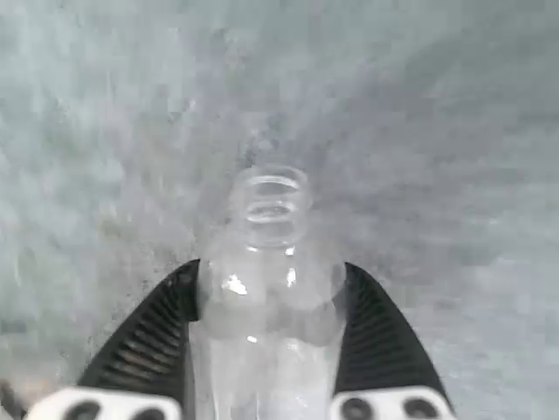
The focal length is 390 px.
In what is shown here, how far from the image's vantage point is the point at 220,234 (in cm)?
15.5

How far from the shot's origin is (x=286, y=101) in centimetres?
13.9

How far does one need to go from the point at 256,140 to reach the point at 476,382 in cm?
16.0

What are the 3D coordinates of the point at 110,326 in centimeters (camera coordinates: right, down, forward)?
(-8.2, 5.4, 18.3)

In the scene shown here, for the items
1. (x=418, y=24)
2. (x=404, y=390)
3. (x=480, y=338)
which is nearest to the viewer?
(x=404, y=390)

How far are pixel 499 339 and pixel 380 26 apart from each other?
0.485 ft

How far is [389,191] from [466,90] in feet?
0.143

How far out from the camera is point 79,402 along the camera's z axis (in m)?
0.073

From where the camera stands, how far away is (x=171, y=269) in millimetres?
170

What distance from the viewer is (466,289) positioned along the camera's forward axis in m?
0.172

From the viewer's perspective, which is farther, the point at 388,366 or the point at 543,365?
the point at 543,365

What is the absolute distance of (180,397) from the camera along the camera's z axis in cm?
8.0

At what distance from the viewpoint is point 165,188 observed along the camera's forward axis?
0.506 feet

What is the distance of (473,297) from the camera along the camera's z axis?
0.174 metres

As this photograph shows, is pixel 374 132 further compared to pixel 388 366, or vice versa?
pixel 374 132

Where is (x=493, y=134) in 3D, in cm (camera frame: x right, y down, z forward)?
(7.4, -2.7, 14.2)

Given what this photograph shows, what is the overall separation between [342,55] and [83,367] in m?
0.186

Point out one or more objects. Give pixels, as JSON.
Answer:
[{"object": "open bottle", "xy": [268, 233]}]
